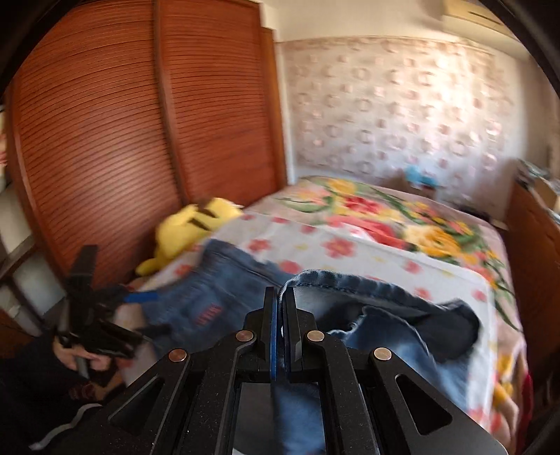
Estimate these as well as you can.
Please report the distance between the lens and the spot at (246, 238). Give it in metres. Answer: ~0.513 m.
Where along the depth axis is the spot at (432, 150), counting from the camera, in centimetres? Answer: ~144.9 cm.
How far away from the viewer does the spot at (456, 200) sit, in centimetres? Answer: ~147.8 cm.
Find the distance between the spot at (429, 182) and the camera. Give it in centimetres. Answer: ~150.8 cm.
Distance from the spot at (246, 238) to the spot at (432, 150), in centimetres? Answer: ~188.4 cm.
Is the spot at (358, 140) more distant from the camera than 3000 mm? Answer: No.
